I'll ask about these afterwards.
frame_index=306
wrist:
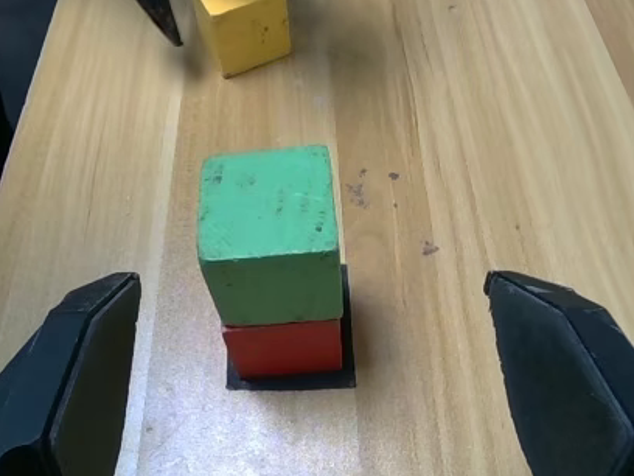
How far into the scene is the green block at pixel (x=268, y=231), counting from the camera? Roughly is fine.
177 millimetres.
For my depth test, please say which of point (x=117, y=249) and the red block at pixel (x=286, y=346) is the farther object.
Point (x=117, y=249).
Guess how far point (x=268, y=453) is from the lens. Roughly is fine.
207 millimetres.
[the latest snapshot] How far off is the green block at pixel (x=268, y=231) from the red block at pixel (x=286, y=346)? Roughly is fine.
51 millimetres.
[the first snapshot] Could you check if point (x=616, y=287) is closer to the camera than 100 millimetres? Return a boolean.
False
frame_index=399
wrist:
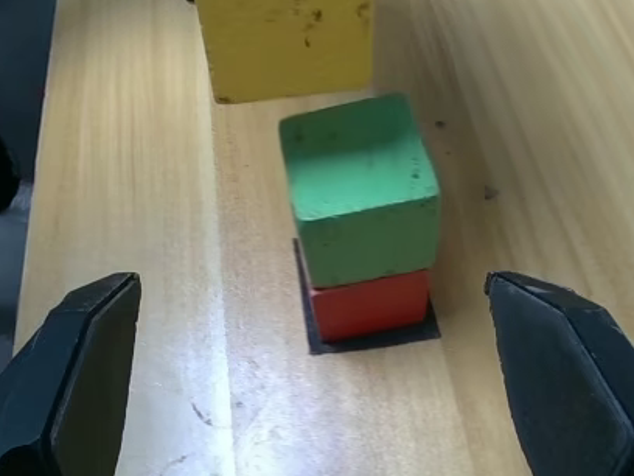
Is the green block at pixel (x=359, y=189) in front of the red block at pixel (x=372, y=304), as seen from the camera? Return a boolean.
True
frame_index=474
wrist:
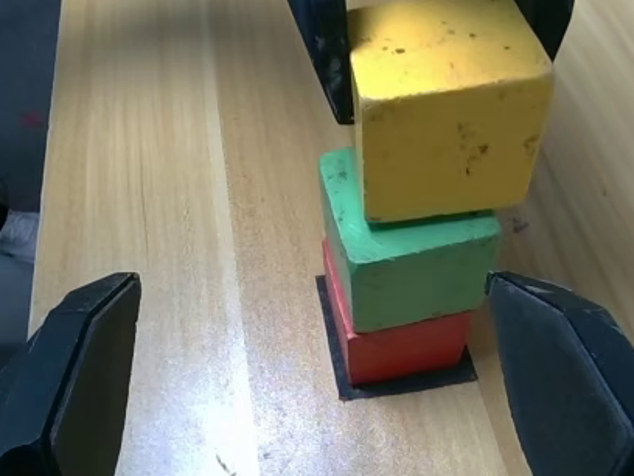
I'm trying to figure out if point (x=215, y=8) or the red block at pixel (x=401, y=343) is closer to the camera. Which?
The red block at pixel (x=401, y=343).
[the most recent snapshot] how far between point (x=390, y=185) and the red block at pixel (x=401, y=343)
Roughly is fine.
65 millimetres.
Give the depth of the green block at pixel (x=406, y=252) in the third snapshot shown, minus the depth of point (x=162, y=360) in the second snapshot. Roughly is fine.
-67 millimetres.
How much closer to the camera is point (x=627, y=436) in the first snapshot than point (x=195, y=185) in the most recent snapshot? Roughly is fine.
195 millimetres.
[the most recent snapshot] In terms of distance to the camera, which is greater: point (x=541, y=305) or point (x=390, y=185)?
Point (x=390, y=185).
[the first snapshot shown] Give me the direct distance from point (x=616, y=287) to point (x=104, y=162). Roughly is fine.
231 millimetres.
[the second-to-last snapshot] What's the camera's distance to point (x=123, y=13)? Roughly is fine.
354 millimetres.
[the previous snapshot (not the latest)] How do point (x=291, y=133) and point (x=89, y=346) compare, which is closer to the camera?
Point (x=89, y=346).
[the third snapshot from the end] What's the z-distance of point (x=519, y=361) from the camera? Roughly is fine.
113 millimetres.
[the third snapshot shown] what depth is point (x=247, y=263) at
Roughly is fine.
249 millimetres.
